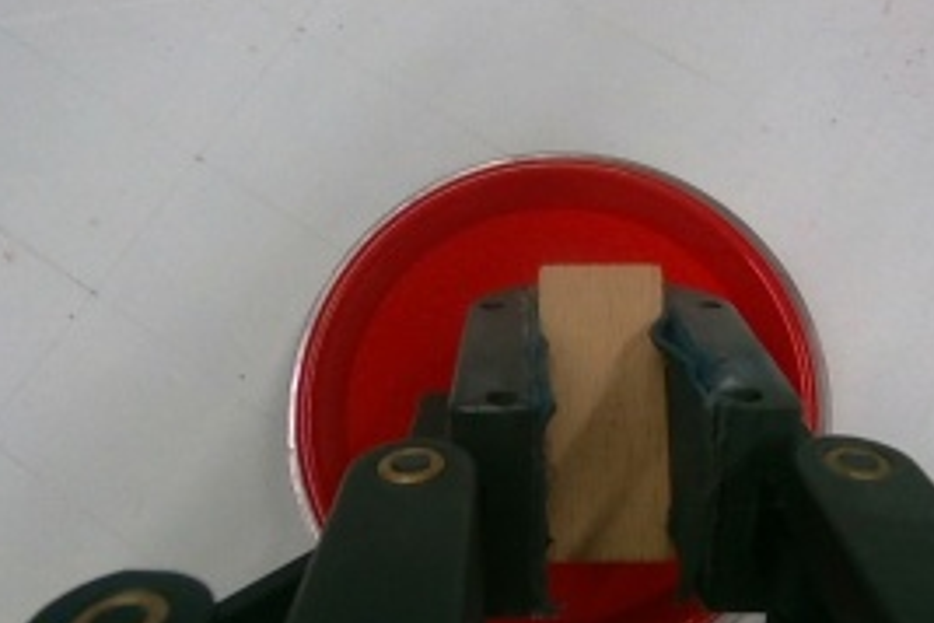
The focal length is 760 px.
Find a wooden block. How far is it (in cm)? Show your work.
Pixel: (599, 299)
Endpoints: (600, 268), (612, 559)
Span in the image = √((612 - 600)² + (559 - 268)²) = 291 px
True span ≈ 3.8 cm
Distance = focal length · true span / span in the image = 760 · 3.8 / 291 = 9.9 cm
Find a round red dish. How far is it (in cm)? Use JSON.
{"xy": [533, 211], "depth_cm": 11.8}
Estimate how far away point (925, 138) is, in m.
0.130
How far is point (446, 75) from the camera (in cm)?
13.6
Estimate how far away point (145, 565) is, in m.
0.124
